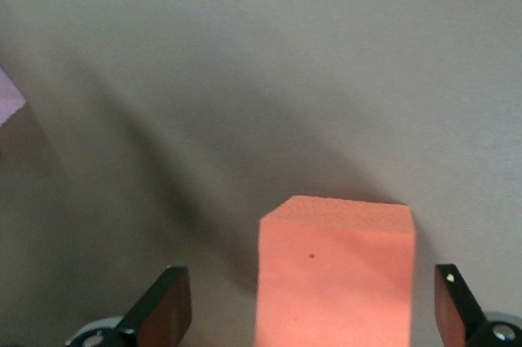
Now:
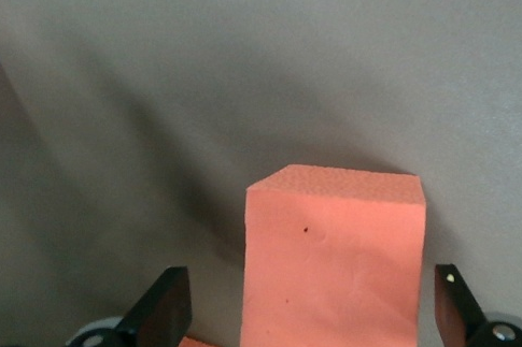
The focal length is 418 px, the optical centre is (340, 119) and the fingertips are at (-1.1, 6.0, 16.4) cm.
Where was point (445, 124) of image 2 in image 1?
[432, 159]
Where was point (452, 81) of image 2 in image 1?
[438, 121]
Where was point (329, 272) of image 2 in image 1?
[332, 293]
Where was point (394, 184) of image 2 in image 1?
[387, 214]
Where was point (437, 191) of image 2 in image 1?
[426, 220]
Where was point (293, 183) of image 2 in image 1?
[299, 214]
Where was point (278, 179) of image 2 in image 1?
[286, 211]
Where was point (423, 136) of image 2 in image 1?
[413, 170]
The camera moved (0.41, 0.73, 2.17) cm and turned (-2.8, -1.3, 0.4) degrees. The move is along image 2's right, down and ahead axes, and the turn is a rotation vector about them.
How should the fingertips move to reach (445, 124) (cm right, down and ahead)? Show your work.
Match in image 1: (432, 159)
Lens distortion: small
Corrected for the turn = (432, 159) rotated by (2.8, 1.3, -0.4) degrees = (442, 138)
Disparity in y = 138 - 124 = 14 px
Pixels from centre = 138 - 119 = 19 px
Depth = (focal length * move down - pixels from centre * move ahead) / disparity = (418 * 0.73 - 19 * 2.17) / 14 = (305.14 - 41.23) / 14 = 263.91 / 14 = 18.9 cm
Right of the camera = (x - centre x) * depth / focal length = (445 - 340) * 18.9 / 418 = 4.7 cm
Down from the camera = (y - centre y) * depth / focal length = (124 - 119) * 18.9 / 418 = 0.2 cm
Offset = (right, down, depth) - fingertips = (4.7, 0.2, 18.9) - (-1.1, 6.0, 16.4) = (5.8, -5.8, 2.5) cm
Is that point where the fingertips would close? no
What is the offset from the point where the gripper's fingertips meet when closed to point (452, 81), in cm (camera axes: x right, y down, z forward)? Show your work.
Match in image 1: (438, 121)
Lens distortion: small
Corrected for the turn = (438, 121) rotated by (2.8, 1.3, -0.4) degrees = (448, 100)
Disparity in y = 100 - 81 = 19 px
Pixels from centre = 100 - 119 = -19 px
Depth = (focal length * move down - pixels from centre * move ahead) / disparity = (418 * 0.73 - (-19) * 2.17) / 19 = (305.14 - (-41.23)) / 19 = 346.37 / 19 = 18.2 cm
Right of the camera = (x - centre x) * depth / focal length = (452 - 340) * 18.2 / 418 = 4.9 cm
Down from the camera = (y - centre y) * depth / focal length = (81 - 119) * 18.2 / 418 = -1.7 cm
Offset = (right, down, depth) - fingertips = (4.9, -1.7, 18.2) - (-1.1, 6.0, 16.4) = (6.0, -7.7, 1.8) cm
Is that point where the fingertips would close? no
